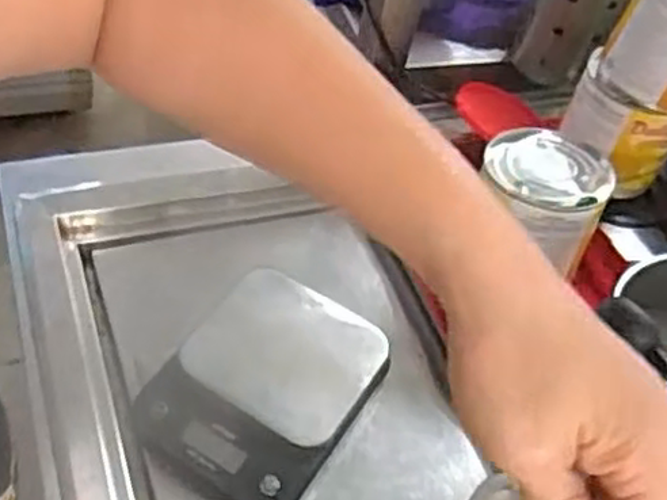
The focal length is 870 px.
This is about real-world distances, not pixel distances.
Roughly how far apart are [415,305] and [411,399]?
9.6cm

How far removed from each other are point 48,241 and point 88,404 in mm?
171

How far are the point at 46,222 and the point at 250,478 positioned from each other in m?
0.30

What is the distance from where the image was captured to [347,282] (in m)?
0.81

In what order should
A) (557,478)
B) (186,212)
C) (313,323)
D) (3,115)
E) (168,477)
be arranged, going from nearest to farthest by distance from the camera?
(557,478) < (168,477) < (313,323) < (186,212) < (3,115)

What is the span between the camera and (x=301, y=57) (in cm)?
32.0

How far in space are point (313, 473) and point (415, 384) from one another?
0.15m

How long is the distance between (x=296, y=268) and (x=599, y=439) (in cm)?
53.8

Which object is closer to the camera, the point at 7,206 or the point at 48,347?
the point at 48,347

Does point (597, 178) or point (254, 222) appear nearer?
point (597, 178)

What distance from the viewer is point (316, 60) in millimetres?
320

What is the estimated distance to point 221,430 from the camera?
2.172ft

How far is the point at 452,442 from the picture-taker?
0.71 meters

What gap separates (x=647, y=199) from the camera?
0.93 m

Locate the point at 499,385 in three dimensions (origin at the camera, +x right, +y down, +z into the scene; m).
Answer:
(0.052, 0.044, 0.295)

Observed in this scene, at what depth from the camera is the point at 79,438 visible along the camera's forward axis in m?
0.63

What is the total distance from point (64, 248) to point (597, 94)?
50.1 cm

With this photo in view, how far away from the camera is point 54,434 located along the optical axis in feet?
2.08

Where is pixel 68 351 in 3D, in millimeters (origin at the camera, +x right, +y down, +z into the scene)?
(-211, 82, 674)

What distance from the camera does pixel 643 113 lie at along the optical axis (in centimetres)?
81.1

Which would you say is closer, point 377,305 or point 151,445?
point 151,445

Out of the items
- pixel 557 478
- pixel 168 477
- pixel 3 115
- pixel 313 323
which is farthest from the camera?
pixel 3 115

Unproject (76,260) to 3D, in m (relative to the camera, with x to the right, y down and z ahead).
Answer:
(-0.235, 0.010, 0.776)
